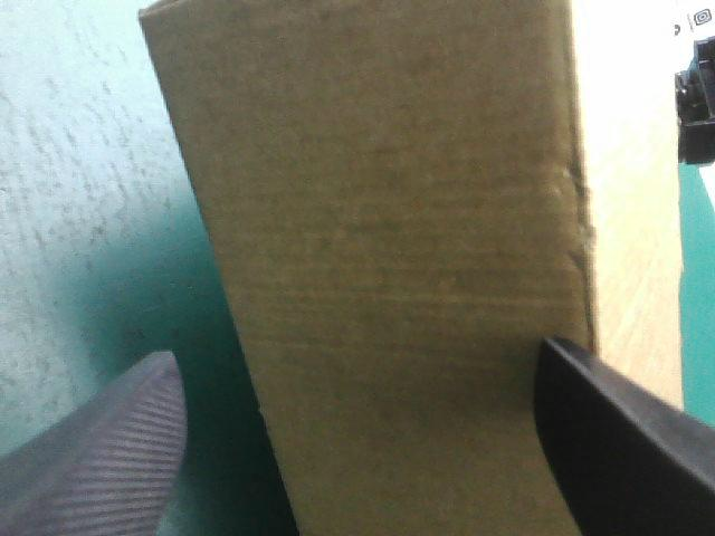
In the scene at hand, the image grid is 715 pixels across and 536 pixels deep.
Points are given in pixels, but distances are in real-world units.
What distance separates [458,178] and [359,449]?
0.290 feet

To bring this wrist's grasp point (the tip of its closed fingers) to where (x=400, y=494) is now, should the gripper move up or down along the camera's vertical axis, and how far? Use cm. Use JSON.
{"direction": "down", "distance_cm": 4.1}

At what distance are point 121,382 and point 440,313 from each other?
7.0cm

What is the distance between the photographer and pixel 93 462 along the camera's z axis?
82 mm

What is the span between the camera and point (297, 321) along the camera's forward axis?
153mm

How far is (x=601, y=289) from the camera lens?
11.5 cm

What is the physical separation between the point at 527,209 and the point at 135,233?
241mm

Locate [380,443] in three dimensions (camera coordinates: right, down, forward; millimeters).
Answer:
(8, 57, 155)

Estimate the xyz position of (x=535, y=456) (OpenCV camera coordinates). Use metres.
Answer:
(0.043, 0.051, 0.131)

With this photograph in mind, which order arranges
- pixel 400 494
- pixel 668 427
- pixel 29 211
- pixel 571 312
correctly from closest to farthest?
pixel 668 427
pixel 571 312
pixel 400 494
pixel 29 211

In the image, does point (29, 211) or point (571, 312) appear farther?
point (29, 211)

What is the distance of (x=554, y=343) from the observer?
0.113 m

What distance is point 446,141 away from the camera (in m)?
0.114

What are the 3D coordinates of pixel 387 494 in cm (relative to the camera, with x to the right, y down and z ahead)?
(1.0, 7.4, 16.2)

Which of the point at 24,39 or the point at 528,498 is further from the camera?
the point at 24,39

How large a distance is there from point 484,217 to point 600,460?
0.163 feet

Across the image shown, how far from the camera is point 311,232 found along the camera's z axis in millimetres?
139

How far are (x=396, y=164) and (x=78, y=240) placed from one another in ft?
0.722

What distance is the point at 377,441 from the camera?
6.13 inches

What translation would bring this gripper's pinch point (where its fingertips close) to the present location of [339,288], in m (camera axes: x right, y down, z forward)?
(-0.005, -0.019, 0.022)

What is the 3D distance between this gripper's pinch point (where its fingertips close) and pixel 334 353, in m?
0.032

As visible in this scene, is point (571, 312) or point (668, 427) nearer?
point (668, 427)

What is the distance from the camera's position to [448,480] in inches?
5.84

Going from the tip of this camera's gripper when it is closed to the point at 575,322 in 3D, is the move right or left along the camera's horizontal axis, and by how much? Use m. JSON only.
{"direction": "right", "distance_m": 0.044}

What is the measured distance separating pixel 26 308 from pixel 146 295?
2.14 inches

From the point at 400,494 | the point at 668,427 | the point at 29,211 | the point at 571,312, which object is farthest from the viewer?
the point at 29,211

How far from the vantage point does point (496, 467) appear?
0.139 meters
